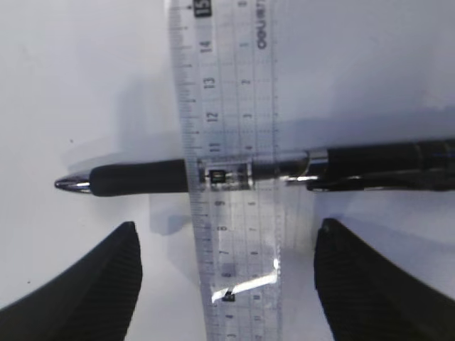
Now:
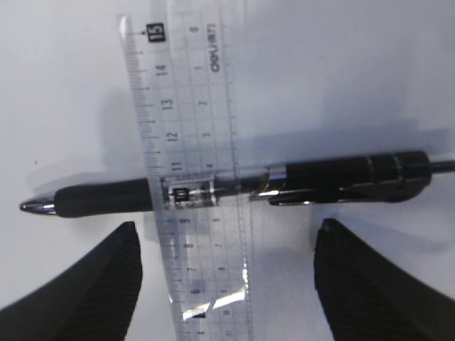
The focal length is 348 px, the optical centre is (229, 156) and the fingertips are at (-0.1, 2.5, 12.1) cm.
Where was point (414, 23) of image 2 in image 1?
out of view
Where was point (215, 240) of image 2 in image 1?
[249, 224]
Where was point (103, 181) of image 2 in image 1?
[138, 161]
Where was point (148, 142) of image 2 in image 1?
[187, 122]
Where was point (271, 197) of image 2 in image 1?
[310, 183]
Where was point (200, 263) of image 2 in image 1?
[232, 247]
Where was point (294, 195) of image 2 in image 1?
[335, 181]
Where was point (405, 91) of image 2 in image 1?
out of view
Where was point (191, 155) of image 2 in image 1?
[230, 136]
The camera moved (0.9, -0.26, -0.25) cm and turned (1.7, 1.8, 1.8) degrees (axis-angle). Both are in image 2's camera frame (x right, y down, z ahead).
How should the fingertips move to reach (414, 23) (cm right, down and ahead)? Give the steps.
Match in image 1: out of view, so can't triangulate
Depth: about 10.2 cm
Right of the camera = (x - centre x) * depth / focal length = (414 - 229) * 10.2 / 348 = 5.4 cm
Down from the camera = (y - centre y) * depth / focal length = (23 - 156) * 10.2 / 348 = -3.9 cm
Offset = (right, down, depth) - fingertips = (5.4, -3.9, 10.2) - (-0.1, 2.5, 12.1) = (5.5, -6.4, -1.9) cm
Would closing now pinch that exact spot? no
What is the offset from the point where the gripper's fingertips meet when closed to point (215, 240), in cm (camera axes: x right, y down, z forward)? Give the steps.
Match in image 1: (249, 224)
Lens distortion: small
Without the rotation = (249, 224) rotated by (-1.7, -1.8, -1.8) degrees = (240, 234)
Shift in x = 240 - 215 = 25 px
Pixels from centre = 240 - 229 = 11 px
Depth = (focal length * move right - pixels from centre * move ahead) / shift = (348 * 0.9 - 11 * (-0.25)) / 25 = (313.2 - (-2.75)) / 25 = 315.95 / 25 = 12.6 cm
Right of the camera = (x - centre x) * depth / focal length = (215 - 229) * 12.6 / 348 = -0.5 cm
Down from the camera = (y - centre y) * depth / focal length = (240 - 156) * 12.6 / 348 = 3.0 cm
Offset = (right, down, depth) - fingertips = (-0.5, 3.0, 12.6) - (-0.1, 2.5, 12.1) = (-0.4, 0.5, 0.5) cm
Would closing now pinch that exact spot? yes
